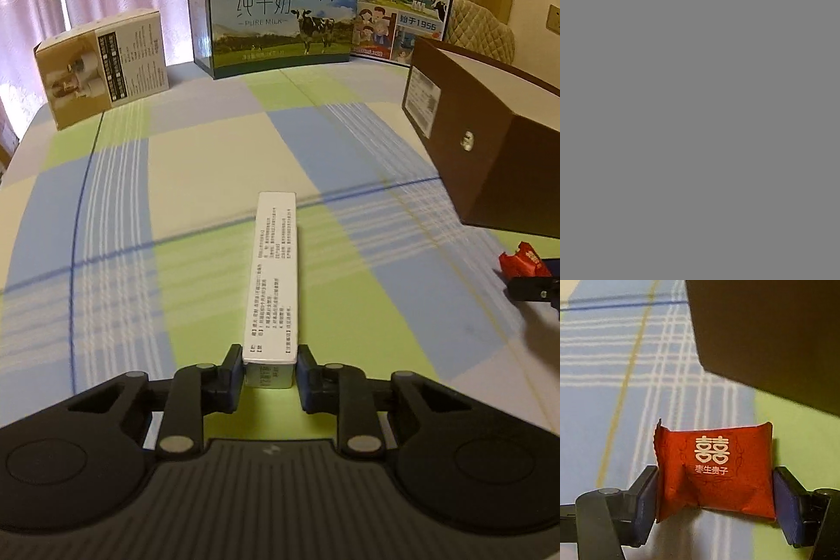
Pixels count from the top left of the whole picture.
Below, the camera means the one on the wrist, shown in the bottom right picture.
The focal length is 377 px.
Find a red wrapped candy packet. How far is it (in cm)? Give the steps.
Pixel: (714, 469)
Endpoints: (714, 429), (714, 510)
Size in pixels = 510 - 429 = 81 px
Physical size ≈ 3.1 cm
Depth = focal length * physical size / size in pixels = 377 * 3.1 / 81 = 14.4 cm
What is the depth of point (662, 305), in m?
0.263
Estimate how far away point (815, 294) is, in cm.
14.1
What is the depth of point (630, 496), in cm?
10.5
